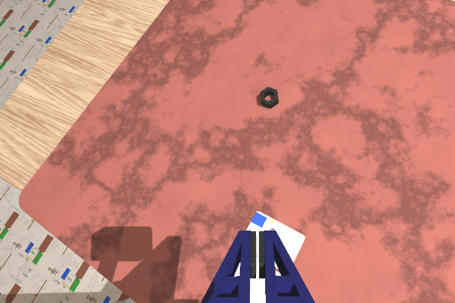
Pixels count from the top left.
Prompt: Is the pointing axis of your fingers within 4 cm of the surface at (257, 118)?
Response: Yes.

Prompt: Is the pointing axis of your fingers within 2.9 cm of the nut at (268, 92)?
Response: Yes.

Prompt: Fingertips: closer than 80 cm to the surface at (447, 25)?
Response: Yes.

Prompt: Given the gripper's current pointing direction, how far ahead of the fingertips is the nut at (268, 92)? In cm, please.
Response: Roughly 25.5 cm ahead of the tips.

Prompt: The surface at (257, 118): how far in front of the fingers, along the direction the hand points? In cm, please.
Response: 24.3 cm more.

